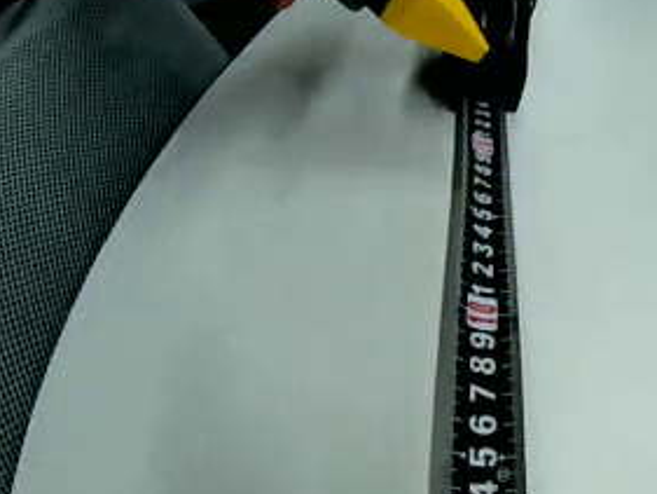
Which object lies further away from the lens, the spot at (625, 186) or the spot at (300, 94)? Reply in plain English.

I think the spot at (300, 94).

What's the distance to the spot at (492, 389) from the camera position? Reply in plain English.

0.128m from the camera.

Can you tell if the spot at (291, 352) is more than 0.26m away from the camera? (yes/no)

No.

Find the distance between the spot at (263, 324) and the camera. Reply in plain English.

0.190m.

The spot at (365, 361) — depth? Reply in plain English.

Depth: 0.166m.

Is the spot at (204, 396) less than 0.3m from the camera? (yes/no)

Yes.

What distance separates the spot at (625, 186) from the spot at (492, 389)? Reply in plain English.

My estimate is 0.132m.

